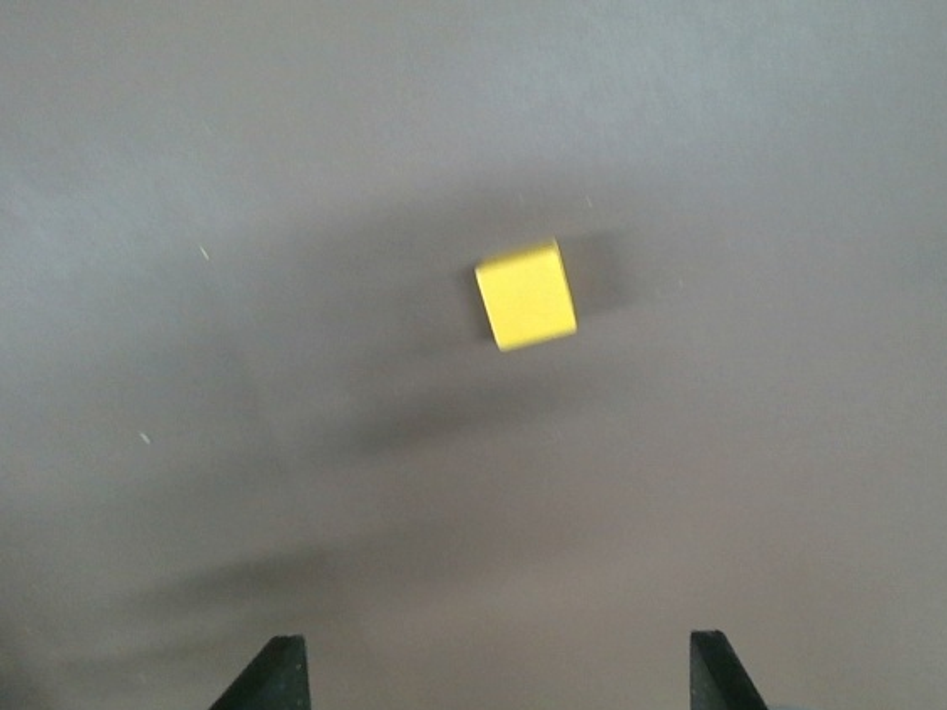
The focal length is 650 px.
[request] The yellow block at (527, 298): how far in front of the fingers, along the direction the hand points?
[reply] Roughly 23.8cm.
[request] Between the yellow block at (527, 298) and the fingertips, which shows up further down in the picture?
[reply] The fingertips.
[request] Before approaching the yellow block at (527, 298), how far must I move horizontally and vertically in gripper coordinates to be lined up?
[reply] 0.4cm right, 9.7cm up.
